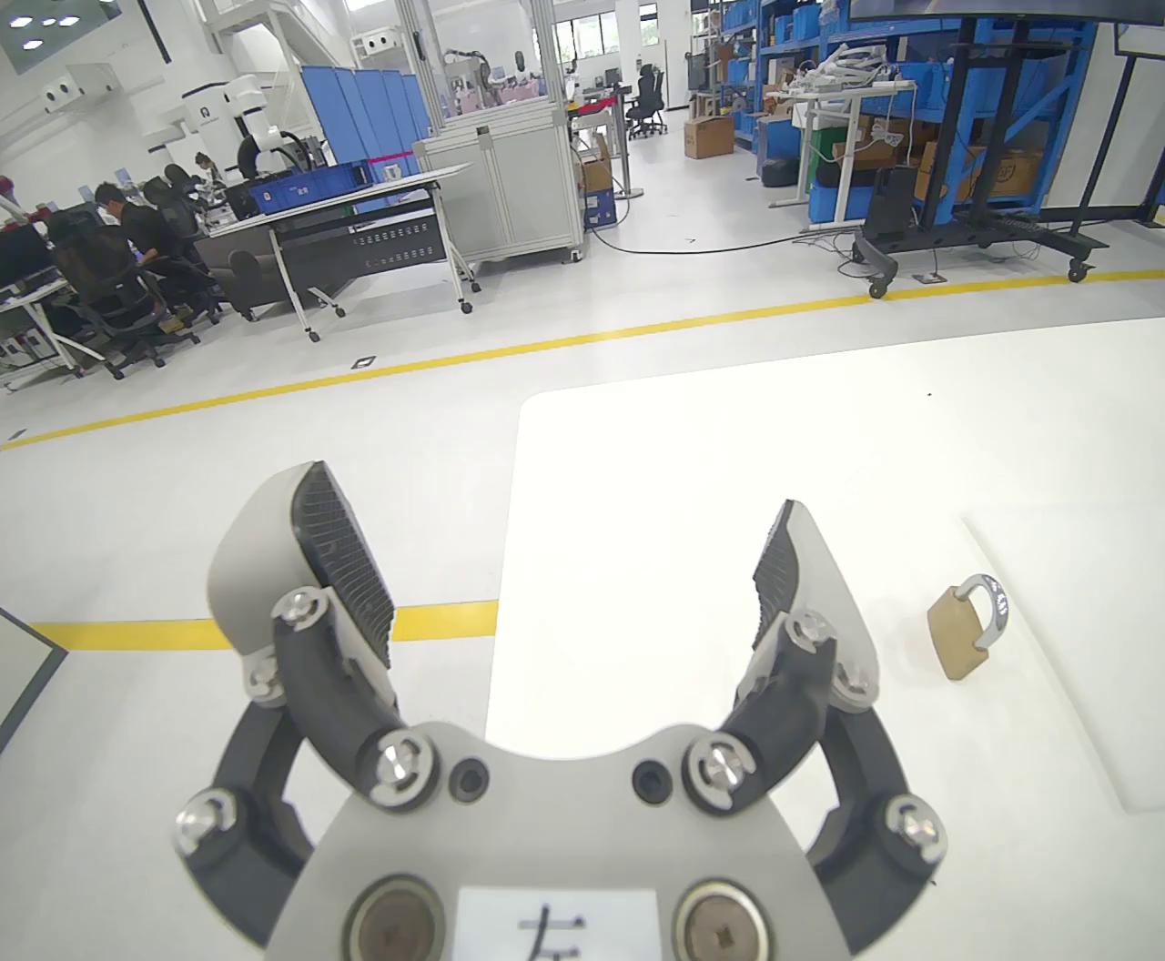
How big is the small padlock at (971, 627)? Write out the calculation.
Physical size ~ 4.1 cm
Opposite edges: (951, 586), (987, 657)
Size in pixels = sqrt((987 - 951)**2 + (657 - 586)**2) = 80 px
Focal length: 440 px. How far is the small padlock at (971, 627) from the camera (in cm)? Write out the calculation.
Depth = focal length * physical size / size in pixels = 440 * 4.1 / 80 = 22.5 cm
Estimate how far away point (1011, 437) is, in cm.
35.2
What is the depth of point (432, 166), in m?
2.454
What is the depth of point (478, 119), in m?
2.417
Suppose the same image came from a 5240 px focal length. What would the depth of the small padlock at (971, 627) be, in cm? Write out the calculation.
Depth = focal length * physical size / size in pixels = 5240 * 4.1 / 80 = 268.5 cm
